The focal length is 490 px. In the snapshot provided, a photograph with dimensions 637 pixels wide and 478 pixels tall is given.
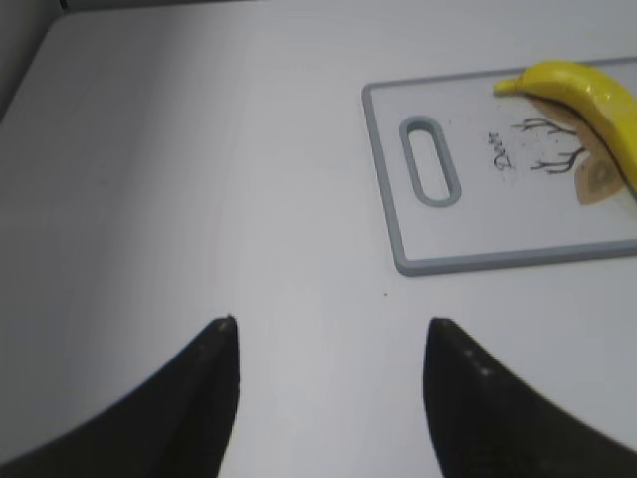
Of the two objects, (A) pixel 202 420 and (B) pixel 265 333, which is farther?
(B) pixel 265 333

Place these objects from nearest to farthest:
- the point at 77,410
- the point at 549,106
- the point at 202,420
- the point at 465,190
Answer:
the point at 202,420 → the point at 77,410 → the point at 465,190 → the point at 549,106

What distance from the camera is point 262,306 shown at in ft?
1.219

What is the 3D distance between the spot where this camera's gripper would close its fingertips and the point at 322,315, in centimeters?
24.7

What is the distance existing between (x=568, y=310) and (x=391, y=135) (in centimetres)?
21.5

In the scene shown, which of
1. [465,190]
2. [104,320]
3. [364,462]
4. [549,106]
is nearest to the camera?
[364,462]

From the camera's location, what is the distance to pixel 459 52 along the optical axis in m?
0.544

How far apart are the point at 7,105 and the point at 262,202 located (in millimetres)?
343

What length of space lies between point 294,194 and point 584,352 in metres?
0.254

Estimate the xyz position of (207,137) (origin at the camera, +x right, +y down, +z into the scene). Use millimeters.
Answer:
(-113, -86, 486)

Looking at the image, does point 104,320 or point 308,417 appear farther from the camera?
point 104,320

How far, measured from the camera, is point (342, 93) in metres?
0.515

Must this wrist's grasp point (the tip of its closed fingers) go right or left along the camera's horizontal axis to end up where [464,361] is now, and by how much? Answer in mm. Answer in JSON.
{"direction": "right", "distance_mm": 26}

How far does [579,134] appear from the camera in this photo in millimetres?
453

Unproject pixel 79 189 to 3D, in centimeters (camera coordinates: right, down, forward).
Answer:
(-22.3, -3.2, 45.2)

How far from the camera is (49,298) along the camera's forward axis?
38.5 centimetres

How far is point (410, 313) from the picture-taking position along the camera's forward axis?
1.187 ft

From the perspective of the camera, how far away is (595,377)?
32.7cm

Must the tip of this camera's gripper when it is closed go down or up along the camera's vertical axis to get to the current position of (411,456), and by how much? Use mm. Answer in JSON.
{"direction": "down", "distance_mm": 111}

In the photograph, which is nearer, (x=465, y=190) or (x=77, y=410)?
(x=77, y=410)

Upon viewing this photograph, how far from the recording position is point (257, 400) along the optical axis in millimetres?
329

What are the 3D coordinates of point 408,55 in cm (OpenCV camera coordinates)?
(9.7, -18.9, 54.6)

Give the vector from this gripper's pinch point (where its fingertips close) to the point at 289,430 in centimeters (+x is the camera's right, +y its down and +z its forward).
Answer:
(-2.3, 10.0, 19.7)

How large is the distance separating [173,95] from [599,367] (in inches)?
18.20

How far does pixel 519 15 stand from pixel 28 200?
1.839ft

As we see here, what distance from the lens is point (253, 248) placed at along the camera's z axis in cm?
40.4
